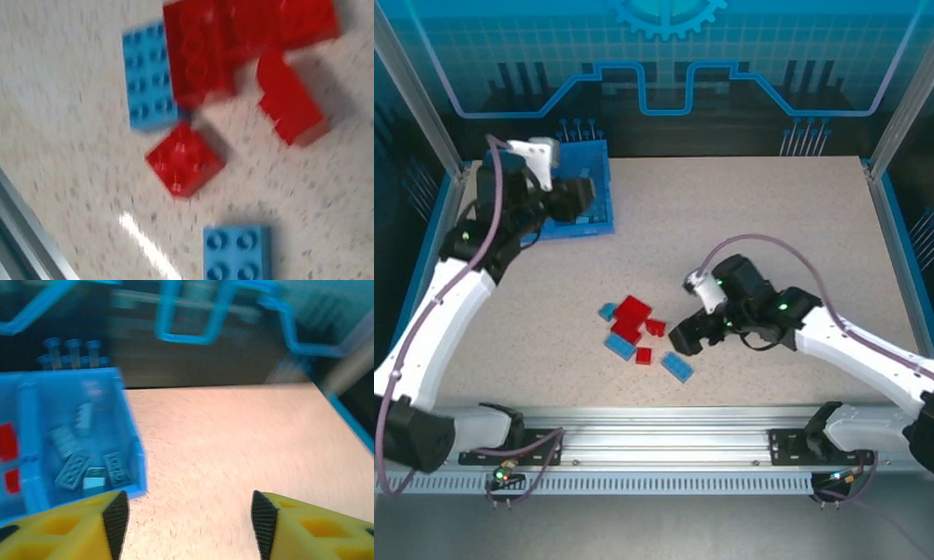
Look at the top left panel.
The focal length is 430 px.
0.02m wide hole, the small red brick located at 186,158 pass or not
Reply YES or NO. NO
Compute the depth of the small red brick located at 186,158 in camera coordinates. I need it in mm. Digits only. 234
